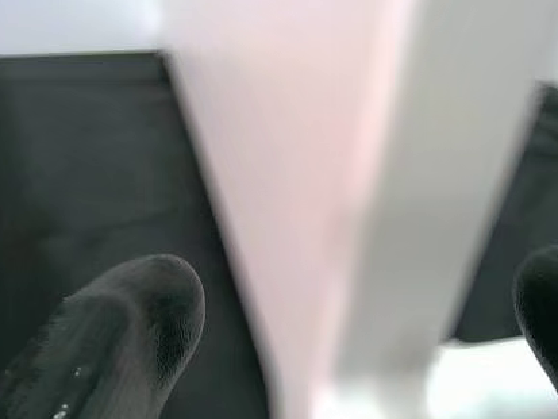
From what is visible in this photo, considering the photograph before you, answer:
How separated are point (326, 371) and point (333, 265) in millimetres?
39

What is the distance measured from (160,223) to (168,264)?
0.266 m

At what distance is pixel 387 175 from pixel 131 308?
71mm

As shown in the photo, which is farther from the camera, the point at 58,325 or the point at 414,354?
the point at 414,354

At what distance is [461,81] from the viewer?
0.115 meters

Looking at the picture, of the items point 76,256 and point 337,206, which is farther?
point 76,256

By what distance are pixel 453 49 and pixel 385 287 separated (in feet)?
0.209

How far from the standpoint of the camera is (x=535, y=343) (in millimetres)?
91

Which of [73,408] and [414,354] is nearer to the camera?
[73,408]

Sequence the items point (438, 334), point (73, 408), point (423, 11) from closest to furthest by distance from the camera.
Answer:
point (73, 408) → point (423, 11) → point (438, 334)

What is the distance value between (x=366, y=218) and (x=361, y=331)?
0.129ft

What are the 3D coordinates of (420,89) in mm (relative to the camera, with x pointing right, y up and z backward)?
(30, 25, -116)

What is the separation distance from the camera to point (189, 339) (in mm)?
97

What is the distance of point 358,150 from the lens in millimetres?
129

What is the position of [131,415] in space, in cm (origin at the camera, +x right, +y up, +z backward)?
(-1.9, -2.7, -7.3)

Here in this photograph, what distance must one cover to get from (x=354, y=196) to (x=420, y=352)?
6.2cm

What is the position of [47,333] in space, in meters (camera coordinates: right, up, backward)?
(-0.029, -0.015, -0.070)

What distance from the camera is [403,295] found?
148 mm

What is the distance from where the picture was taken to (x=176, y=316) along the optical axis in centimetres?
8.9

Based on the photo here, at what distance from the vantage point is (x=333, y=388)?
17.7 cm

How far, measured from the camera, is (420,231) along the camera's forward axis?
136mm

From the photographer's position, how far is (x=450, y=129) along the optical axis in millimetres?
121

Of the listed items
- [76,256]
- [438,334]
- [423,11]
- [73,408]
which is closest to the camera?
[73,408]
